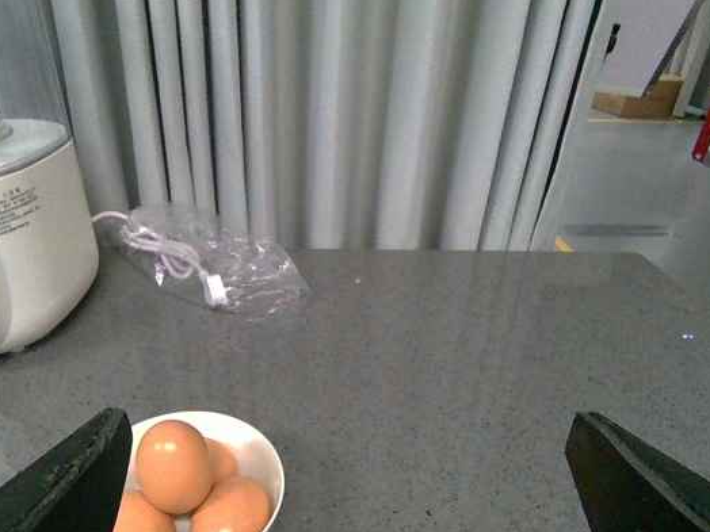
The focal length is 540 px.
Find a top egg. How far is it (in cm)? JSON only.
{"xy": [176, 470], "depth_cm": 28.0}
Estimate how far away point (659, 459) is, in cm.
8.4
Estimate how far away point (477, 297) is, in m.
0.585
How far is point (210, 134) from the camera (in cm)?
61.8
